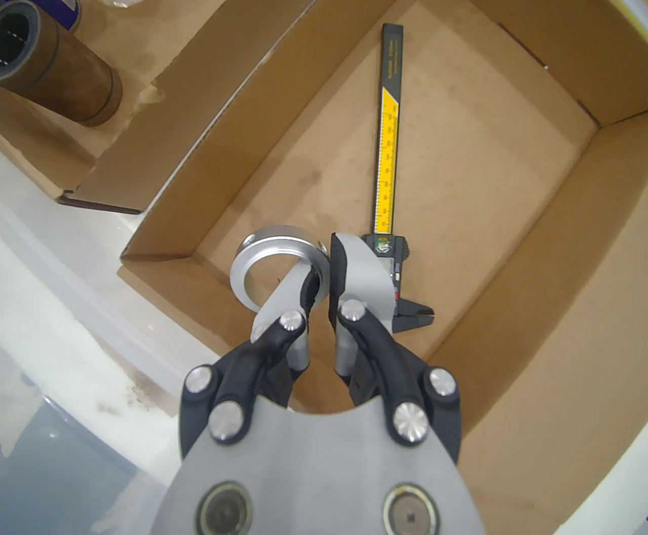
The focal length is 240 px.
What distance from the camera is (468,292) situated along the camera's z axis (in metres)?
0.194

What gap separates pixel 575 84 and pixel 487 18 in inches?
3.63

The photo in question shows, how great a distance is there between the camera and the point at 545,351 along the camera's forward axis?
0.133 meters

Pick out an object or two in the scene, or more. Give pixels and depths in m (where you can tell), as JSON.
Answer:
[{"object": "metal ring", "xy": [277, 239]}, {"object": "caliper", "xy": [387, 151], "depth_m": 0.178}]

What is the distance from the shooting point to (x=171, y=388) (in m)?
0.092

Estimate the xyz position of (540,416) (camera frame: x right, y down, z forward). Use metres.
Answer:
(0.144, 0.105, 0.148)

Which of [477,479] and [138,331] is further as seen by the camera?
[477,479]

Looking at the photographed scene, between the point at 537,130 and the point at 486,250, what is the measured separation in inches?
4.29

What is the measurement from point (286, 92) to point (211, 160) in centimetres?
6.6

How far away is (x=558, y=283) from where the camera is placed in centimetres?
14.6

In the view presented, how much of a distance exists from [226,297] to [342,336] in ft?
0.367

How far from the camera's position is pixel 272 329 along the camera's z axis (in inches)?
3.26

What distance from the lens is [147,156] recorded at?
14.4cm

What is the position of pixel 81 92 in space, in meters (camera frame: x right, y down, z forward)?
(-0.162, -0.111, 0.146)

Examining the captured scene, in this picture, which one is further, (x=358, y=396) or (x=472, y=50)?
(x=472, y=50)

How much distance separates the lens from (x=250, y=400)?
0.062 m

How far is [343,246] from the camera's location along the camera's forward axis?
9.4 centimetres

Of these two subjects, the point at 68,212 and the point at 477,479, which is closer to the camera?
the point at 477,479
